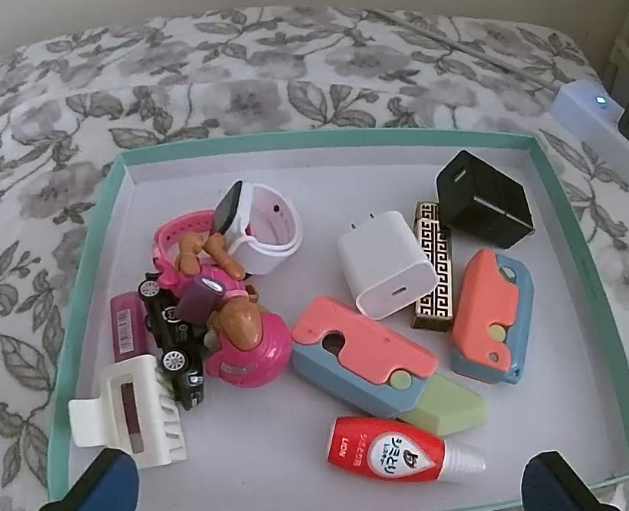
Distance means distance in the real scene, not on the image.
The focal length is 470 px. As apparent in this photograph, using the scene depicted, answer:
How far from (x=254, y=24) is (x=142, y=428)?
0.422 m

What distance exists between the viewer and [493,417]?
0.215m

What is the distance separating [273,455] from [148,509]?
0.229 feet

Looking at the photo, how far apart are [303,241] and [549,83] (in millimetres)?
305

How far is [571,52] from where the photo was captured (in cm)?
43.7

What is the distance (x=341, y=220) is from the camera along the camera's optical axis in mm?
290

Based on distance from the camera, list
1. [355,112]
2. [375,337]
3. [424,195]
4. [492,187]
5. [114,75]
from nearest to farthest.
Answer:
[375,337] → [492,187] → [424,195] → [355,112] → [114,75]

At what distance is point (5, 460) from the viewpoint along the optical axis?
0.676ft

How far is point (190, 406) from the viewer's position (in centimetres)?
20.7

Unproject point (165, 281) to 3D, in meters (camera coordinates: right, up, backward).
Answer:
(-0.069, -0.011, -0.208)

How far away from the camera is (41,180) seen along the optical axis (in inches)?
13.15

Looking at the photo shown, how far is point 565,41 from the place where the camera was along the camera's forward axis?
448mm

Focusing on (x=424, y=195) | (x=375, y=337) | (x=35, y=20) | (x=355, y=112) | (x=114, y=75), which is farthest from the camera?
(x=35, y=20)

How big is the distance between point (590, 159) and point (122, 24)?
52.6 cm

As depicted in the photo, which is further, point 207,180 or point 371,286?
point 207,180

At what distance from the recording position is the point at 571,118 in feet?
1.130

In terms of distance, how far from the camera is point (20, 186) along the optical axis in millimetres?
333

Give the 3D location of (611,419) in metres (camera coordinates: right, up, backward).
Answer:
(0.162, -0.084, -0.204)

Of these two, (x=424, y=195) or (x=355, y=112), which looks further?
(x=355, y=112)

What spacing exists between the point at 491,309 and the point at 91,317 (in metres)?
0.219

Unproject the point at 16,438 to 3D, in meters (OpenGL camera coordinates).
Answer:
(-0.175, -0.100, -0.214)

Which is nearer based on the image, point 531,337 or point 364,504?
point 364,504

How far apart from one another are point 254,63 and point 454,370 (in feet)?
1.062
